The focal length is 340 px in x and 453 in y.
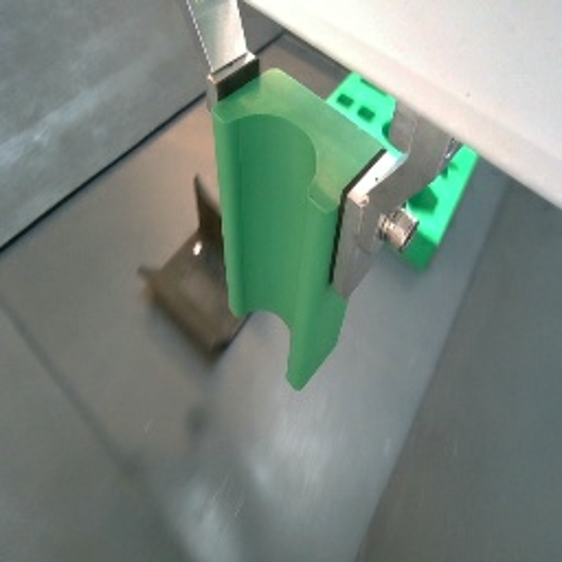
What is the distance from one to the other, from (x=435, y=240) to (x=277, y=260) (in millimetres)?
336

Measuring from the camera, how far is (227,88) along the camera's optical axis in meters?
0.14

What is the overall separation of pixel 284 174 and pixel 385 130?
452mm

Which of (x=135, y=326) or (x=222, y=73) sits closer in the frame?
(x=222, y=73)

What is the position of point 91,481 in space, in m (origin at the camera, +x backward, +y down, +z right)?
(-0.303, 0.135, -0.164)

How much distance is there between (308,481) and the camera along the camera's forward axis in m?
0.35

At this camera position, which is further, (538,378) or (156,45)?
(156,45)

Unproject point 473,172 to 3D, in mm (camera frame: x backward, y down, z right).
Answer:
(-572, -137, 334)

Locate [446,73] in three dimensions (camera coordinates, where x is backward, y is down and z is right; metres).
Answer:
(-0.070, -0.032, 0.035)

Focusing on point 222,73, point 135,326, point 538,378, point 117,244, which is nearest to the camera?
point 222,73

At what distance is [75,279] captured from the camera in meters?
0.43

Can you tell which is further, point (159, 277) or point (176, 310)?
point (159, 277)

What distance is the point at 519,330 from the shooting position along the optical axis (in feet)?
1.21

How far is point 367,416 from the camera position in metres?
0.38

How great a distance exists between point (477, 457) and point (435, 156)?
11.65 inches

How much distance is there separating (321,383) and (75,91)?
0.46 meters

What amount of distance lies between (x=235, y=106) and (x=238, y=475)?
29.0 cm

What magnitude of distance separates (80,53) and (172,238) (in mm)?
252

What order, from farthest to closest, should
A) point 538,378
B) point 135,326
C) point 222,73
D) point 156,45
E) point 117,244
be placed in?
point 156,45 → point 117,244 → point 135,326 → point 538,378 → point 222,73

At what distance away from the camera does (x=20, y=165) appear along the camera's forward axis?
45.2cm

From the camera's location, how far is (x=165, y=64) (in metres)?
0.57

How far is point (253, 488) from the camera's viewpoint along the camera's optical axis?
341 millimetres

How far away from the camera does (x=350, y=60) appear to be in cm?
8.4
